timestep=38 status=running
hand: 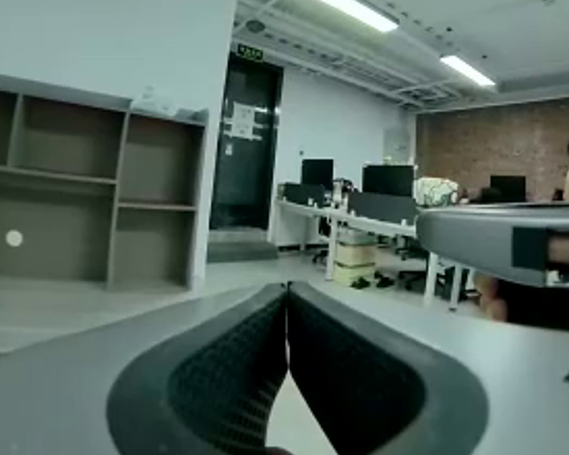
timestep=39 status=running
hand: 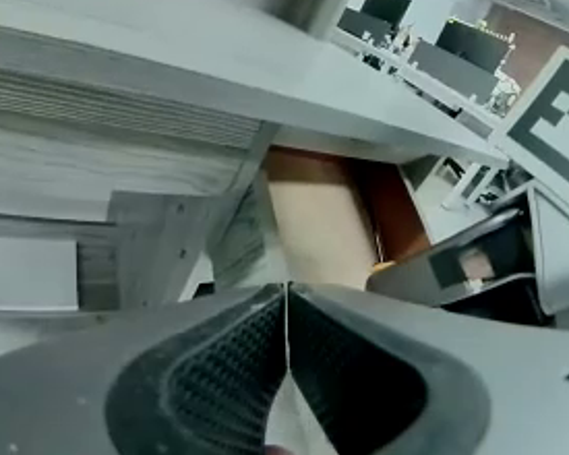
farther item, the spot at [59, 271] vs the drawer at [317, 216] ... The spot at [59, 271]
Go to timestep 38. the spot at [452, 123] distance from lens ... 193.6 in
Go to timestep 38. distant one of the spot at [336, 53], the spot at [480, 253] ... The spot at [336, 53]
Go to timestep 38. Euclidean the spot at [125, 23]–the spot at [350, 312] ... 45.3 in
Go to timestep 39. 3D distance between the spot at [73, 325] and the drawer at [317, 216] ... 14.7 in
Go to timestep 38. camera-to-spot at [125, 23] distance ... 32.5 in
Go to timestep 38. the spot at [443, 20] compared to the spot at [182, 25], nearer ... The spot at [182, 25]
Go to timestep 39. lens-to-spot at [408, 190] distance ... 12.0 in
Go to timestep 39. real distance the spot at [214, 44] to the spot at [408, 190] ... 9.9 in
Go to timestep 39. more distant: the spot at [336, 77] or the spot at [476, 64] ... The spot at [476, 64]
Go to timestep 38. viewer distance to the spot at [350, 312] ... 3.7 in
